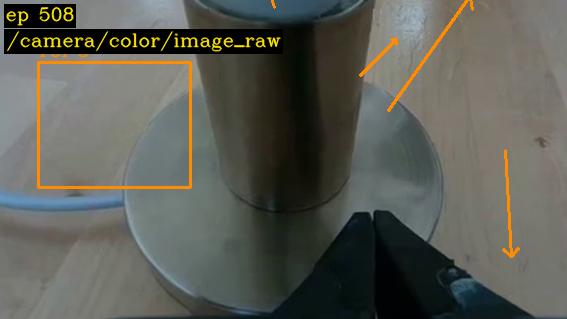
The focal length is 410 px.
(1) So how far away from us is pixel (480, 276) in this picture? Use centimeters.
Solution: Approximately 12.1 cm.
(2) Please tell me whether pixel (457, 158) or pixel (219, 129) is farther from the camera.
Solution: It's pixel (457, 158).
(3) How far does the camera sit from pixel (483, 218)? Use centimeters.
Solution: Somewhere near 13.4 cm.
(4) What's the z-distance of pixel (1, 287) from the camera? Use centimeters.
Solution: 12.6 cm or so.
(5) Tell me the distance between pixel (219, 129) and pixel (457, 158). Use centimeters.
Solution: It comes to 9.3 cm.
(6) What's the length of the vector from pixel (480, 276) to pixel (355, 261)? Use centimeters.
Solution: The distance is about 6.8 cm.
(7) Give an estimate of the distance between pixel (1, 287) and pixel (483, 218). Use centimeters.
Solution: approx 14.8 cm
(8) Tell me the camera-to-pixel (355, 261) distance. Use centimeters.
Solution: The depth is 7.5 cm.
